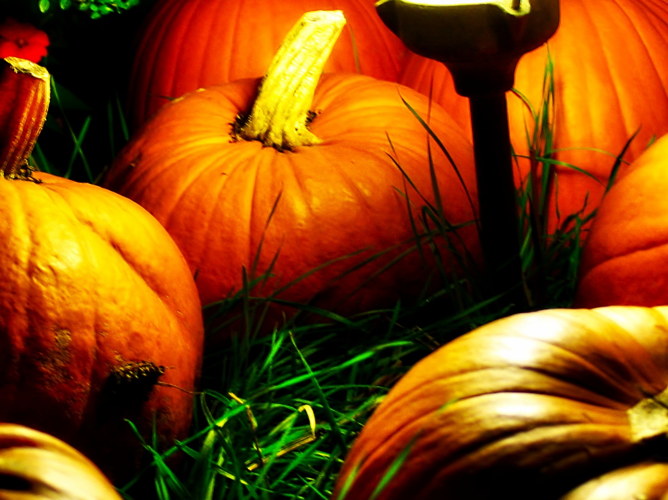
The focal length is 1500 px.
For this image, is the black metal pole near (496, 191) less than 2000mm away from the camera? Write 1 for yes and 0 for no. 1
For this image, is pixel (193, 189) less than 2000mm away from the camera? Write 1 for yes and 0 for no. 1
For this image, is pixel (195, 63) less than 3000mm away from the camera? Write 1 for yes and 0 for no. 1
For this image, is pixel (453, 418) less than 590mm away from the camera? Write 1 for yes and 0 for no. 0
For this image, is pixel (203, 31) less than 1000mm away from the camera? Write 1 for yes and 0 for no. 0
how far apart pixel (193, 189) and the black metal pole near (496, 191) 22.8cm.
